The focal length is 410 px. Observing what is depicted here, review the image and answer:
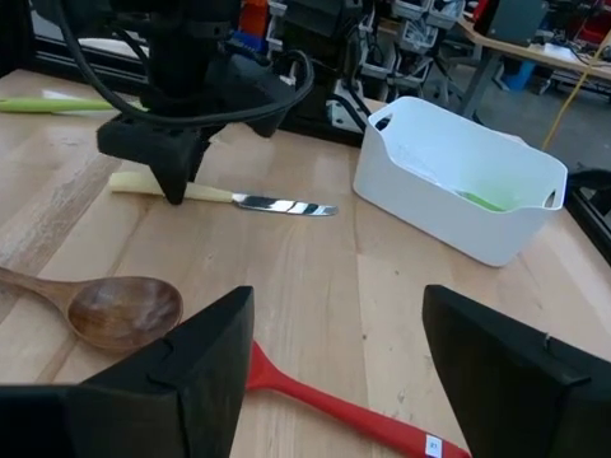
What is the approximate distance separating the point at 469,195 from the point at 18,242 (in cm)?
44.3

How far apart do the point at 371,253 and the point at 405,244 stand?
0.044 meters

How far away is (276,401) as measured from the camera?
0.252 metres

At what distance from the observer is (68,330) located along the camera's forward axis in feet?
0.834

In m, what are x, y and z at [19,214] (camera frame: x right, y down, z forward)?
(-0.225, -0.011, 0.317)

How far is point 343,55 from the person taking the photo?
18.35 inches

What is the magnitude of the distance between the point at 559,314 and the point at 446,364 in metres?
0.354

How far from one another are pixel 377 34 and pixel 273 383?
83.20 inches

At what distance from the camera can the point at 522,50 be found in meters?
1.846

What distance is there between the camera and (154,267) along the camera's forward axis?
310 millimetres

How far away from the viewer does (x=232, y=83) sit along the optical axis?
0.298 metres

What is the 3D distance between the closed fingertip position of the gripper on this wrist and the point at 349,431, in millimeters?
174

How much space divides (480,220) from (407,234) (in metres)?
0.069

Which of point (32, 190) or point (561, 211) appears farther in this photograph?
point (561, 211)

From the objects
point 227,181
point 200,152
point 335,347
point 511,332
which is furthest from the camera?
point 227,181

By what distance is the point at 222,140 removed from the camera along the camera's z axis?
0.476 m

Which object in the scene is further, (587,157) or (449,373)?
(587,157)

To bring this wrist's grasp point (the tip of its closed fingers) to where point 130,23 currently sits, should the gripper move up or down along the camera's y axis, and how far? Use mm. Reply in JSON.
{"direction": "up", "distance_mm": 143}

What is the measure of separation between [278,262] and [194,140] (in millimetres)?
120

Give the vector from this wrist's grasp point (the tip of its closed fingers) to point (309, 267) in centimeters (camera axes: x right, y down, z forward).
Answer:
(-0.5, 1.4, 24.0)

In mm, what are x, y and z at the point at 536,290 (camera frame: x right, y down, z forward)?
(223, 60, 399)

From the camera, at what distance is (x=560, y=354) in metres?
0.068

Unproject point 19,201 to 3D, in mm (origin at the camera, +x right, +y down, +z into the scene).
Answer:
(-232, -22, 328)

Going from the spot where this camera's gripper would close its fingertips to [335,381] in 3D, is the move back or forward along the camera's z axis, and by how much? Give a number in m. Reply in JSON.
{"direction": "forward", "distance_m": 0.163}

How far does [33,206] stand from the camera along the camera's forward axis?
0.327 m

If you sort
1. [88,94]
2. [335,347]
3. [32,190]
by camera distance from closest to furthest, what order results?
[335,347], [32,190], [88,94]

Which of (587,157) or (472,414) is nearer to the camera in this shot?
(472,414)
